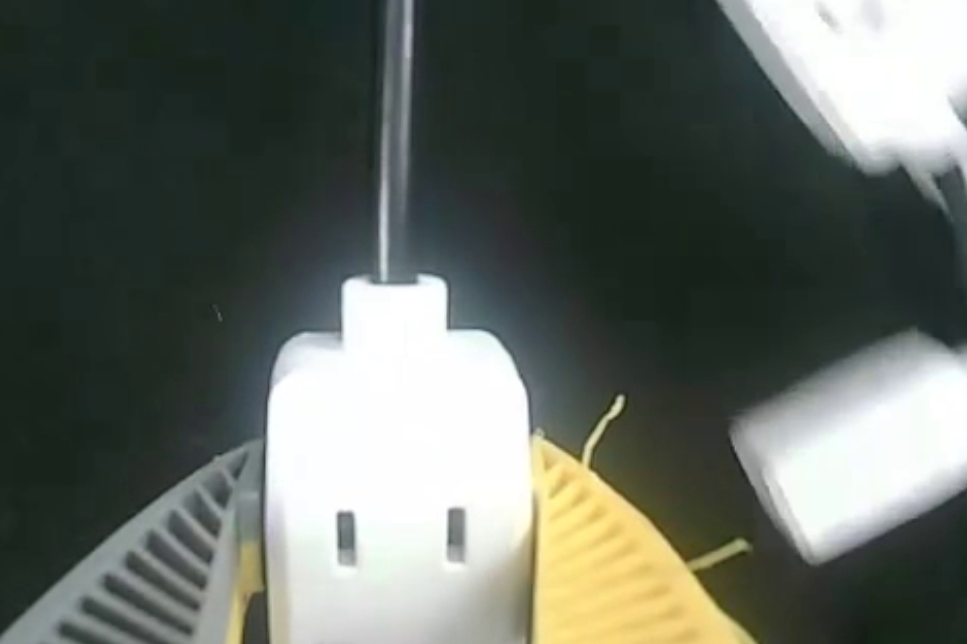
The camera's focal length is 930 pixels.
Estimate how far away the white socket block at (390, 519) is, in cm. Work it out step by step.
Physical size ≈ 3.2 cm
Endpoints: (266, 519), (529, 519)
Size in the image = 529 - 266 = 263 px
Distance = focal length · physical size / size in the image = 930 · 3.2 / 263 = 11.3 cm
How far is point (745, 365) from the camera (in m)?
0.203
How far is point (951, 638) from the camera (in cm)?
24.1
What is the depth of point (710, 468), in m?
0.215
